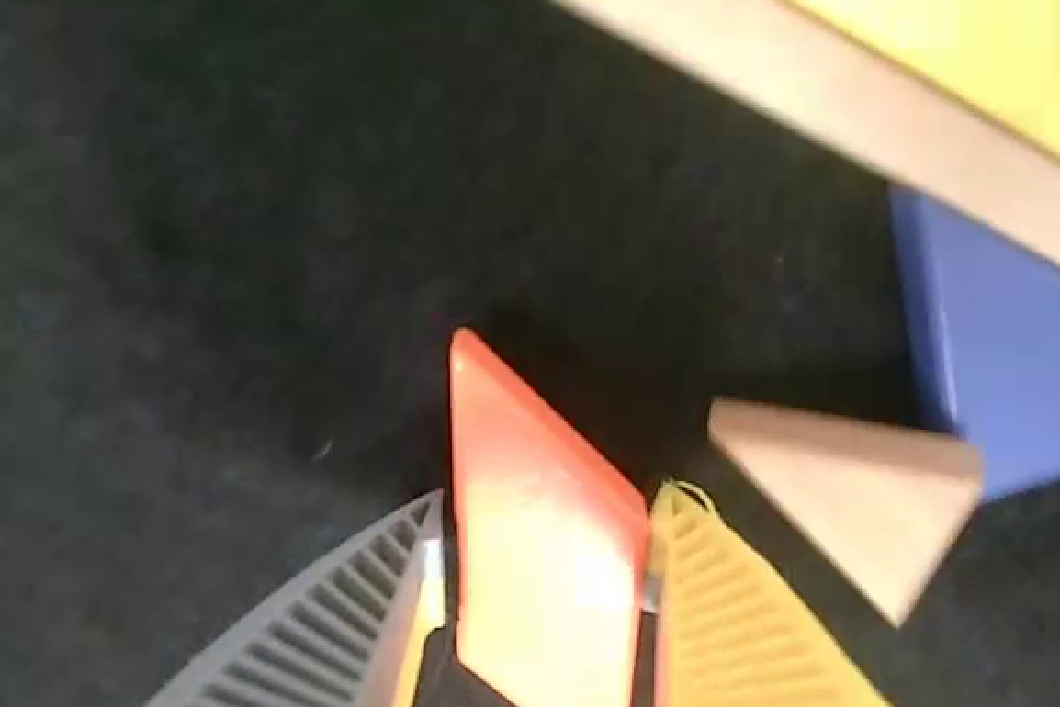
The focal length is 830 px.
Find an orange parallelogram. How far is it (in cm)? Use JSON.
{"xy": [555, 529], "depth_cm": 11.4}
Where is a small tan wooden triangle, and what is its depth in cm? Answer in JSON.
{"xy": [880, 493], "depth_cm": 11.4}
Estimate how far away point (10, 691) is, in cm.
13.4
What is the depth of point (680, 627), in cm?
9.9
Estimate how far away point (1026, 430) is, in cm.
11.4
